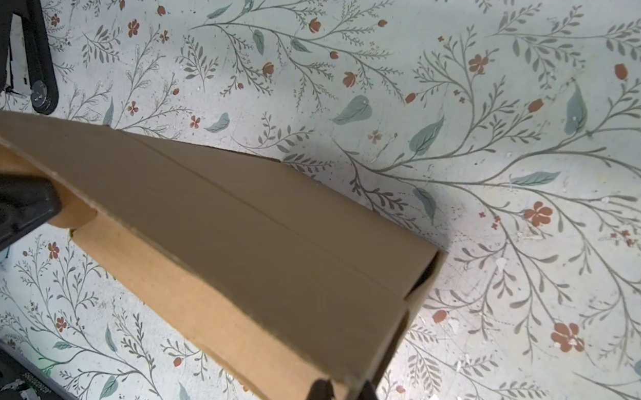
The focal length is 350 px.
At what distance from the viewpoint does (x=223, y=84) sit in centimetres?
32.9

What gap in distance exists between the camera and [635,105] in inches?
7.99

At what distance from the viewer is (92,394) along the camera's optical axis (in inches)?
15.02

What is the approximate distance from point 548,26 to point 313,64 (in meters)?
0.174

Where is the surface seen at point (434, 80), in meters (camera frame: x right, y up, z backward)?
(0.085, 0.083, -0.252)

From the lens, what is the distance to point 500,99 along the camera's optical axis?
0.234m

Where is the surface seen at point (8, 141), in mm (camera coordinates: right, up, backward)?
(-98, 17, -116)

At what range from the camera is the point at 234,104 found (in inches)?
12.71

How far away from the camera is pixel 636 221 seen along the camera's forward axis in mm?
201

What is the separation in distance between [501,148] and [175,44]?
31.3 centimetres

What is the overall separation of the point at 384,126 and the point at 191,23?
21.9cm

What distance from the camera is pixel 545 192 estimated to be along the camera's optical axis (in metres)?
0.221

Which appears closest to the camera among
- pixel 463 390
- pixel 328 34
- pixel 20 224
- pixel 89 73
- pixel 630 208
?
pixel 20 224

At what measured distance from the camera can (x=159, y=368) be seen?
34.6 centimetres

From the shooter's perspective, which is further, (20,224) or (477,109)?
(477,109)

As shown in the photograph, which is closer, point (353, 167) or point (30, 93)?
point (353, 167)

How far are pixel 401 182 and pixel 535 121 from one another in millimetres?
98

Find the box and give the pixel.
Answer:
(242, 241)
